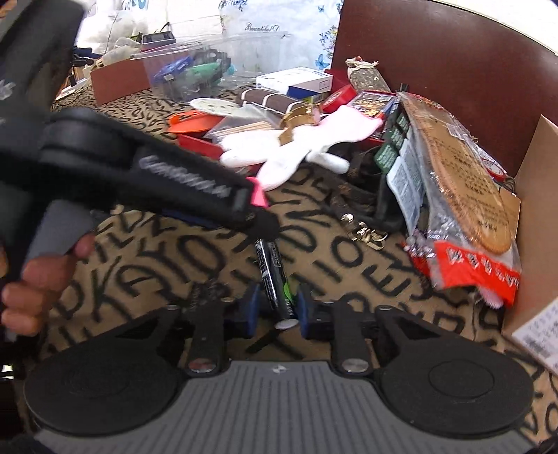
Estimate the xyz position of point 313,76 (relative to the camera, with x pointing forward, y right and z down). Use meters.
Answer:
(0.387, 0.056, -0.261)

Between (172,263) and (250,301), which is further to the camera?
(172,263)

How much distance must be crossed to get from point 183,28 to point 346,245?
116.2 centimetres

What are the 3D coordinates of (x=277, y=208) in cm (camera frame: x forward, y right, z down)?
(22.4, -0.3, -1.9)

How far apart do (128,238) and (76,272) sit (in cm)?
5.5

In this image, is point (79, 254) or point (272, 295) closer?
point (79, 254)

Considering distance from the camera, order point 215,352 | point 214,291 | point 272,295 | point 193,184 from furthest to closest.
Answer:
point 214,291 > point 272,295 > point 193,184 > point 215,352

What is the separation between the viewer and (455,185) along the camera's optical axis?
0.542 ft

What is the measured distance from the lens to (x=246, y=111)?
307 millimetres

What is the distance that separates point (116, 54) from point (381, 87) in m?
0.66

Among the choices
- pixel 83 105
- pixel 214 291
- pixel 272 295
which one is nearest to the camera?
pixel 272 295

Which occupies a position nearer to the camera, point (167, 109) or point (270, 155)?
point (270, 155)

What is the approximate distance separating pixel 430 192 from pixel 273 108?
232 millimetres

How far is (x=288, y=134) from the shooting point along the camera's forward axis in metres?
0.26

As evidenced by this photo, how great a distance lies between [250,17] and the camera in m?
0.54

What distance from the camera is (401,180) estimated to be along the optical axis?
7.58 inches

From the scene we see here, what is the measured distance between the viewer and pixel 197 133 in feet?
0.98

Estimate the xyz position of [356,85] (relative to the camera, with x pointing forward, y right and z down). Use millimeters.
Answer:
(386, 132, -249)

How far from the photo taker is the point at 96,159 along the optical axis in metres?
0.06

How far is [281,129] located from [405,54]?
0.29 metres

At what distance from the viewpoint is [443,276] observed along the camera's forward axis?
125 mm

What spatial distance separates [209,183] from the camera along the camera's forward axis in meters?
0.09

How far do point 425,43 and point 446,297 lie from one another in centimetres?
39.8
